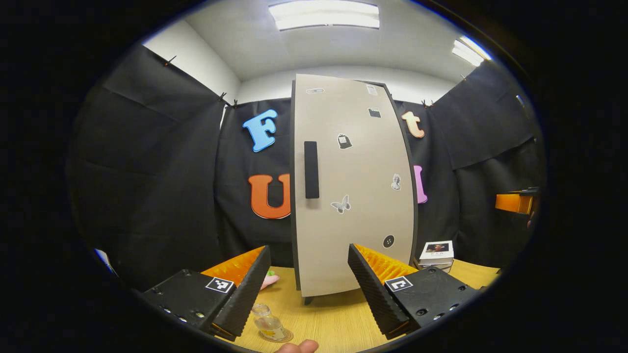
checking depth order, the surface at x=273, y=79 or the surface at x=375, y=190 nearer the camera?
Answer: Closer: the surface at x=375, y=190
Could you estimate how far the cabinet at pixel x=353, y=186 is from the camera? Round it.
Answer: 15 inches or so.
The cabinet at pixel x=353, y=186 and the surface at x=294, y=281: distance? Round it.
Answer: Somewhere around 22 inches.
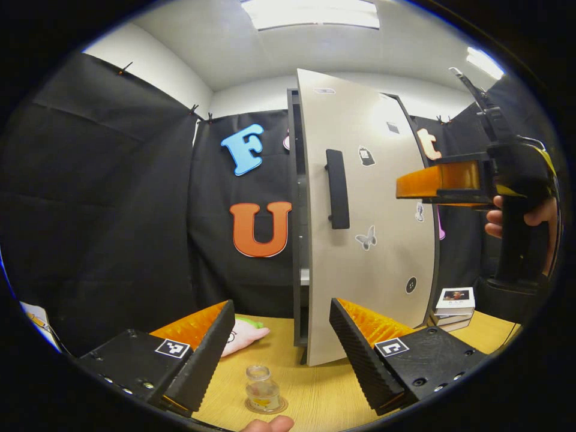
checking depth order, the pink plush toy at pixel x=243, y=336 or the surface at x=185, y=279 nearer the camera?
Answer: Closer: the pink plush toy at pixel x=243, y=336
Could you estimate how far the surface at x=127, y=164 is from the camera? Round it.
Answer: 22 inches or so.
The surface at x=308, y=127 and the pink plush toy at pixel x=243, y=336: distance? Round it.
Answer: Somewhere around 25 inches.
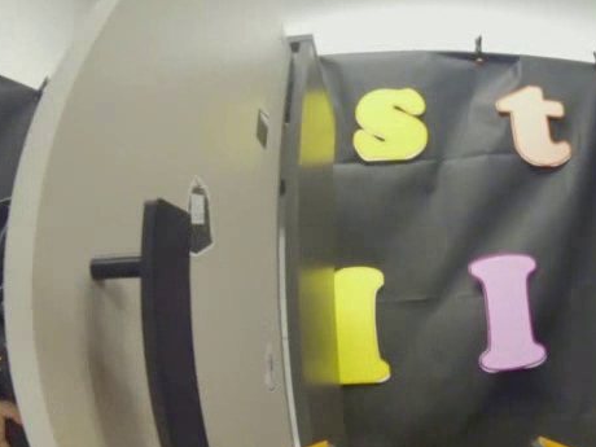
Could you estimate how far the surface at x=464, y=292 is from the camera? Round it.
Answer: 29 inches or so.
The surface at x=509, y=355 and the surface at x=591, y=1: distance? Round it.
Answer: Somewhere around 44 inches.
